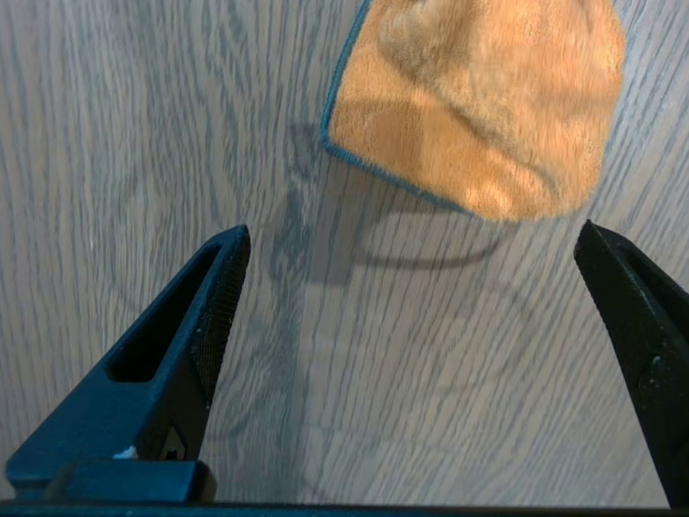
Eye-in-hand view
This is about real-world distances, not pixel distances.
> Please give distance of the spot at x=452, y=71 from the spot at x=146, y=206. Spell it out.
One hundred eighty millimetres.
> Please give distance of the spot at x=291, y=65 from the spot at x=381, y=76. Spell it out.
Forty-four millimetres.
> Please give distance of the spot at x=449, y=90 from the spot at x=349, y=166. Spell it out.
Seventy-one millimetres.
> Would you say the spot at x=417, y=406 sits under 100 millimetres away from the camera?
No.
